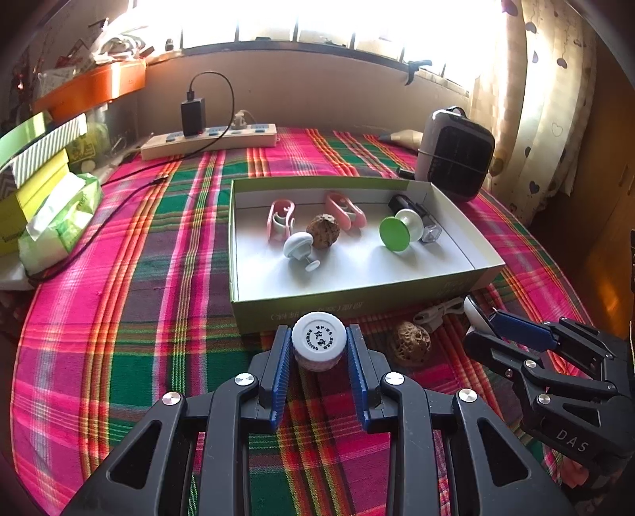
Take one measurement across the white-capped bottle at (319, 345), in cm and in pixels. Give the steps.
Real span ≈ 3.0 cm
Edges: (319, 311), (319, 372)
Span in pixels = 372 - 311 = 61 px
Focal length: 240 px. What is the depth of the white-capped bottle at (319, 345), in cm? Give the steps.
Distance from the camera = focal length · real span / span in pixels = 240 · 3.0 / 61 = 11.8 cm
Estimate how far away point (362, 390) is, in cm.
7.3
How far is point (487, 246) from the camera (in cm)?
20.5
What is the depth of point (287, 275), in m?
0.188
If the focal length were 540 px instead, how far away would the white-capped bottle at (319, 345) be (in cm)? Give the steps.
Distance from the camera = focal length · real span / span in pixels = 540 · 3.0 / 61 = 26.6 cm
